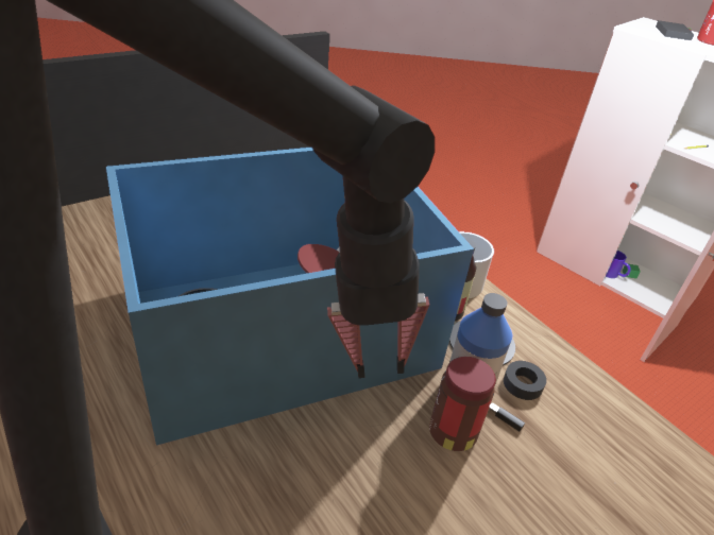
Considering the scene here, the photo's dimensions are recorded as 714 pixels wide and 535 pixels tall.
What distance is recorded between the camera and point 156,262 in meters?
0.892

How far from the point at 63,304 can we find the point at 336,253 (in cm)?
56.3

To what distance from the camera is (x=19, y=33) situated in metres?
0.240

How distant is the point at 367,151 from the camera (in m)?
0.377

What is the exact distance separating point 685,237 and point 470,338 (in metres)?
1.565

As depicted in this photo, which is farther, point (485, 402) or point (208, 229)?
point (208, 229)

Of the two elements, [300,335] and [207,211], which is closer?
[300,335]

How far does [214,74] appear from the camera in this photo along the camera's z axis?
297 mm

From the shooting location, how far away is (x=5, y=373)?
32.7 centimetres

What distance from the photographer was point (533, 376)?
83.1 cm

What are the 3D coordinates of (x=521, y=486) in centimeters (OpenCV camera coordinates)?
(20.3, 27.0, 70.1)

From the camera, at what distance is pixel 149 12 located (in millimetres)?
260

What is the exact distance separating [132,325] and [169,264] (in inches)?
13.17

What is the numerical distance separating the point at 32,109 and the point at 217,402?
500 mm

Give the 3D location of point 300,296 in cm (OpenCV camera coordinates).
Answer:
(-6.3, 3.3, 64.5)

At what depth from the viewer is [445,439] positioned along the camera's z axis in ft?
2.362
